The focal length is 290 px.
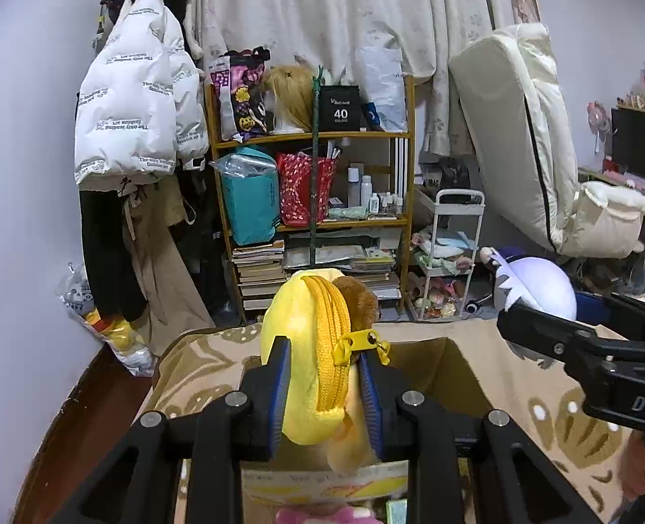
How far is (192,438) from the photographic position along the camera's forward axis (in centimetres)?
6.2

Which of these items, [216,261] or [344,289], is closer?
[344,289]

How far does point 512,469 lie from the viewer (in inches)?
1.65

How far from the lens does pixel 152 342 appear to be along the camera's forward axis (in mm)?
919

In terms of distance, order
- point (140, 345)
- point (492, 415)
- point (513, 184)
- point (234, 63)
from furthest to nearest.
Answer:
1. point (140, 345)
2. point (513, 184)
3. point (234, 63)
4. point (492, 415)

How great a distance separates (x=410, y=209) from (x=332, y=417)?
100.2 cm

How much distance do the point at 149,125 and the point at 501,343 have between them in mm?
894

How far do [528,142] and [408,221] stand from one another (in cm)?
53.5

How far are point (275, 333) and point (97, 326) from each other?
1.005 metres

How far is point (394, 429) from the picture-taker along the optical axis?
0.218 feet

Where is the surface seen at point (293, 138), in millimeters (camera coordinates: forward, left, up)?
(882, 96, 409)

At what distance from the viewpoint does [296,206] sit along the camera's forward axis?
0.974 metres

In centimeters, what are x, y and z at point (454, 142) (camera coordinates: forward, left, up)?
(106.4, -56.5, 51.8)

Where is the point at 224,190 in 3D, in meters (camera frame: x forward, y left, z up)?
(0.902, 0.328, 0.244)

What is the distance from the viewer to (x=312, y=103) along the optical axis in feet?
2.802

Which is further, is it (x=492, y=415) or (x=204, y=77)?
(x=204, y=77)

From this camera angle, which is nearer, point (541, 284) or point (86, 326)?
point (541, 284)

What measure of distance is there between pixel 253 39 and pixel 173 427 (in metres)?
1.237

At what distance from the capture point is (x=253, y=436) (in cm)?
6.5

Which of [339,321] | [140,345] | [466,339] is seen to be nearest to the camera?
[339,321]

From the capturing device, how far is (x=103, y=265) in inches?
27.62

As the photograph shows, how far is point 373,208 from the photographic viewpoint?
1084mm

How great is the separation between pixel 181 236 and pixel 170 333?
38.0 cm
